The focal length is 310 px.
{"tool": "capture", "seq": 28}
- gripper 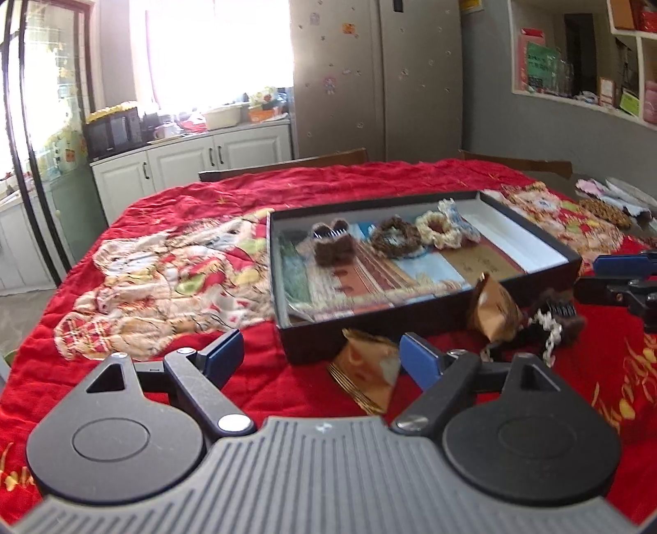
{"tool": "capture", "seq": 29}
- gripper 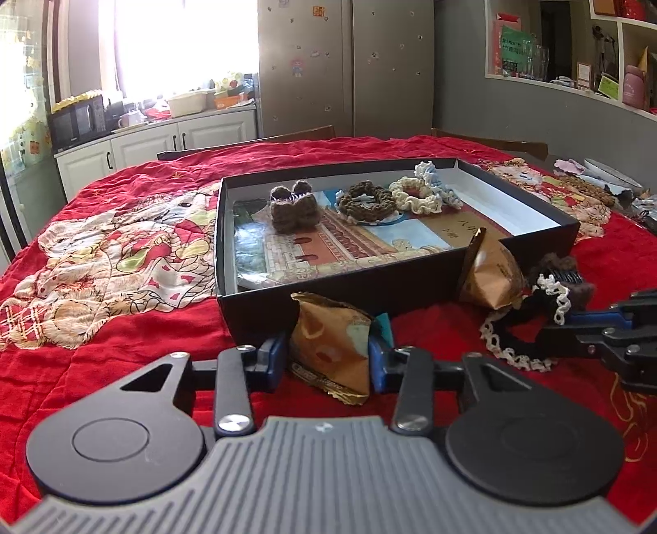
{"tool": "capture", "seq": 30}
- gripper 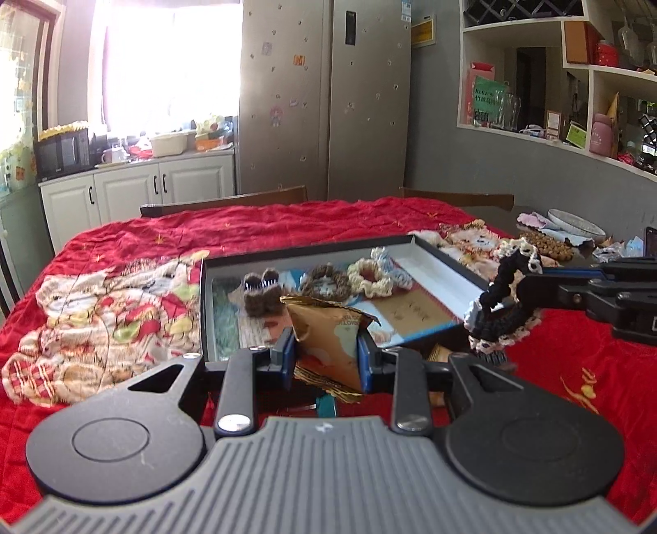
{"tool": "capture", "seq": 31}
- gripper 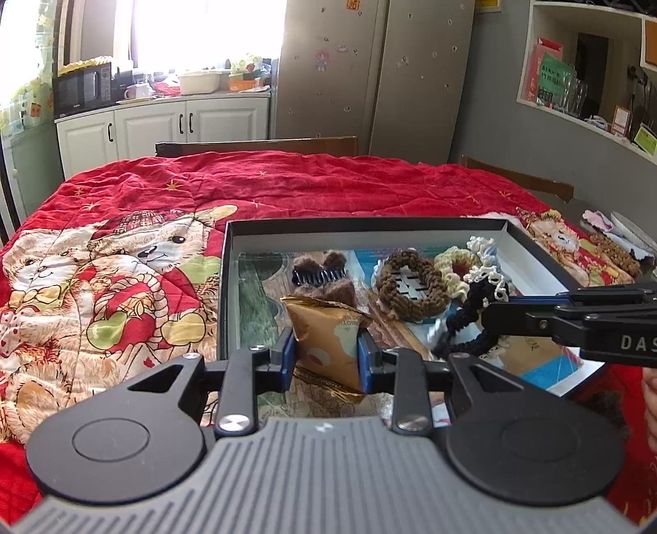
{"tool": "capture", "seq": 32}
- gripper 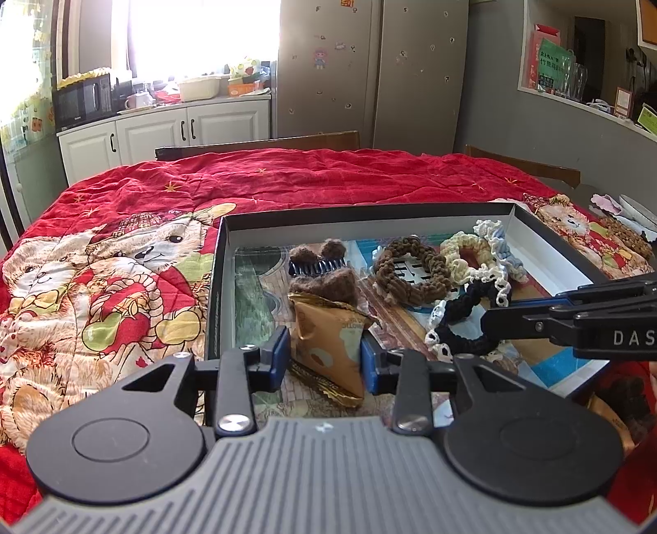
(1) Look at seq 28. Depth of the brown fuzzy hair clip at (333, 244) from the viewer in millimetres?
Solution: 312
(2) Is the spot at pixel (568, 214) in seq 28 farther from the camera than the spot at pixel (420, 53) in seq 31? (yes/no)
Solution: no
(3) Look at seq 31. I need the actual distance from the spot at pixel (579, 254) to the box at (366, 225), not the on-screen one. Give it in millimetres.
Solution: 376
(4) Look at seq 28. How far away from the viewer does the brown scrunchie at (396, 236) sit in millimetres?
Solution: 351
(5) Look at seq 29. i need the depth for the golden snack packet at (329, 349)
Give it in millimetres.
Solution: 136
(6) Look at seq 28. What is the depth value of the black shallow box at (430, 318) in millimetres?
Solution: 221
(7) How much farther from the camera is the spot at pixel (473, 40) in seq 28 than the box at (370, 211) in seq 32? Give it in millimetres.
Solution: 907
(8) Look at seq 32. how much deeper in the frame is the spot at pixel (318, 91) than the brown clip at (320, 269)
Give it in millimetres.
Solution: 961
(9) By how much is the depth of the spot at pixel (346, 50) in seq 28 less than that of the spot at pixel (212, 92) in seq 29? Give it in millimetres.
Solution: 437
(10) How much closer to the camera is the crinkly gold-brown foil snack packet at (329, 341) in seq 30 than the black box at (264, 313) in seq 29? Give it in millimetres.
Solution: 21
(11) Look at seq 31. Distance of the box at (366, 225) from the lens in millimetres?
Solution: 280
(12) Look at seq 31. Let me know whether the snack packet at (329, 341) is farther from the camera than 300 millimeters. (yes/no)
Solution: no
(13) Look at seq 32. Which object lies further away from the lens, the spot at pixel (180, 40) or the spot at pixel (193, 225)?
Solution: spot at pixel (180, 40)
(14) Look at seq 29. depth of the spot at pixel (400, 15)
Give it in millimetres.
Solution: 1121
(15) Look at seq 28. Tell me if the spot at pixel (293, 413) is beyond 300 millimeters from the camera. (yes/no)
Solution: no
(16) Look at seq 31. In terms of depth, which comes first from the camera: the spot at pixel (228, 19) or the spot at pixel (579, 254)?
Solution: spot at pixel (579, 254)
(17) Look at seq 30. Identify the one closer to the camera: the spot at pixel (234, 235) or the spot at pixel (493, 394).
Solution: spot at pixel (493, 394)
